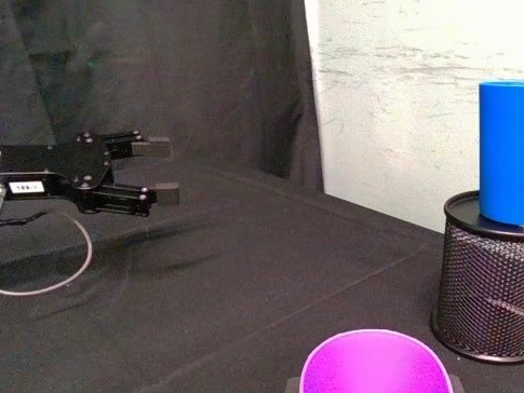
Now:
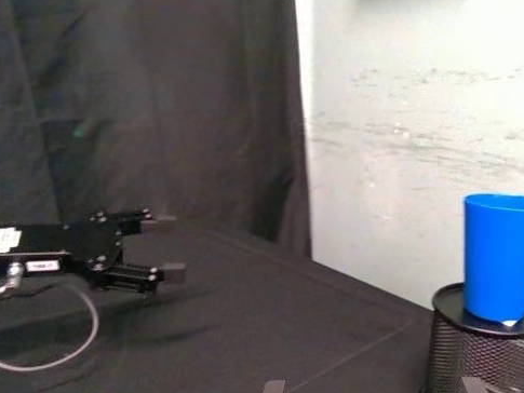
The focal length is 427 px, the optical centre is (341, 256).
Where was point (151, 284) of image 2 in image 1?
[142, 205]
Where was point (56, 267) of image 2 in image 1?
[41, 188]
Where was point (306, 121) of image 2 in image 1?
[312, 51]
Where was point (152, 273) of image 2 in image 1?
[143, 193]
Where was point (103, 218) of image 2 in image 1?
[90, 139]
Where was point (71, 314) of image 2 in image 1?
[73, 248]
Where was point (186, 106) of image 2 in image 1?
[183, 35]
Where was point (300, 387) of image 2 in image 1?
[305, 309]
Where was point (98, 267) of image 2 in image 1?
[85, 186]
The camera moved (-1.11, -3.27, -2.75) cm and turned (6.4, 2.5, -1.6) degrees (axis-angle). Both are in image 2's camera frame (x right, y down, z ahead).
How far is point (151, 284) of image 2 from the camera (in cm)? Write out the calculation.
Same point in image 1: (142, 205)
Lens distortion: small
Corrected for the turn = (142, 205) rotated by (-6.4, -2.5, 1.6) degrees = (121, 246)
Disparity in y = 246 - 284 = -38 px
Pixels from centre = 246 - 256 = -10 px
Depth = (focal length * move down - pixels from centre * move ahead) / disparity = (427 * (-3.27) - (-10) * (-2.75)) / (-38) = (-1396.29 - 27.5) / (-38) = -1423.79 / (-38) = 37.5 cm
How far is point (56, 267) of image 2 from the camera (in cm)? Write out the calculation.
Same point in image 1: (41, 188)
Lens distortion: small
Corrected for the turn = (41, 188) rotated by (-6.4, -2.5, 1.6) degrees = (18, 226)
Disparity in y = 226 - 267 = -41 px
Pixels from centre = 226 - 256 = -30 px
Depth = (focal length * move down - pixels from centre * move ahead) / disparity = (427 * (-3.27) - (-30) * (-2.75)) / (-41) = (-1396.29 - 82.5) / (-41) = -1478.79 / (-41) = 36.1 cm
